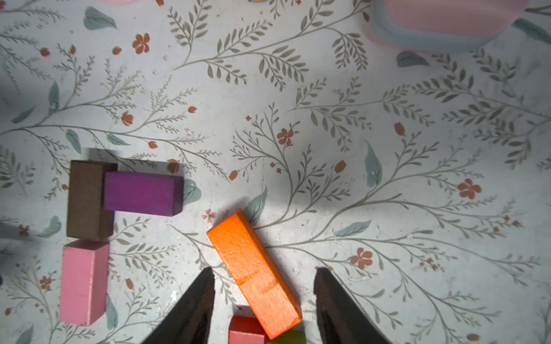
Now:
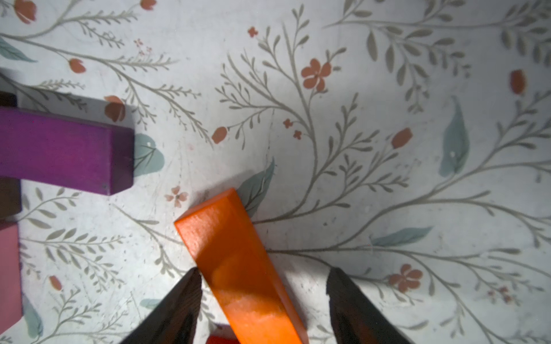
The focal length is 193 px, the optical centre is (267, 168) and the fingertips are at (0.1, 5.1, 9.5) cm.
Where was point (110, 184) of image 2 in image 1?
[172, 209]
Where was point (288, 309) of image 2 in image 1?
[285, 290]
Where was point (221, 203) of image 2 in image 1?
[234, 218]
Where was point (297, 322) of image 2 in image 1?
[293, 299]
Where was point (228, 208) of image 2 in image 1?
[238, 221]
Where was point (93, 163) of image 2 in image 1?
[164, 198]
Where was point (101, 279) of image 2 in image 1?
[159, 278]
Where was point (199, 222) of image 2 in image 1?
[222, 231]
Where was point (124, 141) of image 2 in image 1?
[179, 184]
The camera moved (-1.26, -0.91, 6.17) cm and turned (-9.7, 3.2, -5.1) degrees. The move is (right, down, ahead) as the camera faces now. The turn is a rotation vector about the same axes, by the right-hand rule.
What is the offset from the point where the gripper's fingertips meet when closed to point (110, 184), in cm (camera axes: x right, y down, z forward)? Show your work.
In image 1: (172, 209)
Lens distortion: small
Without the rotation = (172, 209) rotated by (9.7, -3.2, 5.1) degrees = (158, 167)
Parallax in x = 158 − 110 = 48 px
Pixels from centre = 158 − 267 = -109 px
Depth = (focal length × move right − pixels from centre × move ahead) / parallax = (193 × (-1.26) − (-109) × 6.17) / 48 = (-243.18 − (-672.53)) / 48 = 429.35 / 48 = 8.9 cm
Right of the camera = (x − centre x) × depth / focal length = (110 − 267) × 8.9 / 193 = -7.2 cm
Down from the camera = (y − centre y) × depth / focal length = (184 − 168) × 8.9 / 193 = 0.7 cm
From the fingertips = (right, down, depth) − fingertips = (-7.2, 0.7, 8.9) − (0.1, 5.1, 9.5) = (-7.3, -4.4, -0.6) cm
Between the fingers? no
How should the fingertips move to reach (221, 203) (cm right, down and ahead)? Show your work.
In image 1: (234, 218)
Lens distortion: small, but non-square pixels can throw off triangulation
Estimated depth ≈ 8.5 cm
Right of the camera = (x − centre x) × depth / focal length = (221 − 267) × 8.5 / 193 = -2.0 cm
Down from the camera = (y − centre y) × depth / focal length = (203 − 168) × 8.5 / 193 = 1.5 cm
From the fingertips = (right, down, depth) − fingertips = (-2.0, 1.5, 8.5) − (0.1, 5.1, 9.5) = (-2.1, -3.6, -1.0) cm
Between the fingers? no
